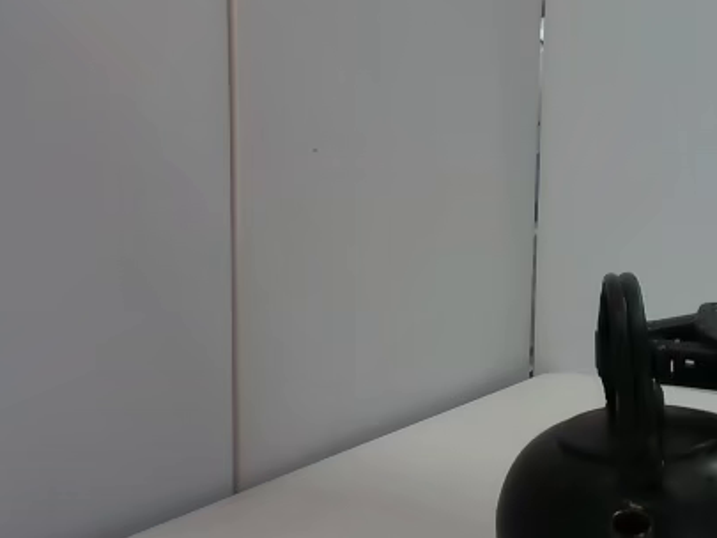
Which is further into the scene, point x=268, y=453 or point x=165, y=16? Answer: Point x=268, y=453
Is point x=2, y=75 farther from the camera than point x=498, y=345, or is it the other way around? Answer: Point x=498, y=345
Depth-wise, point x=124, y=376 or point x=615, y=492: which comes first? Answer: Point x=615, y=492
Find the distance between point x=353, y=494 and the camera. Answer: Roughly 67.1 centimeters
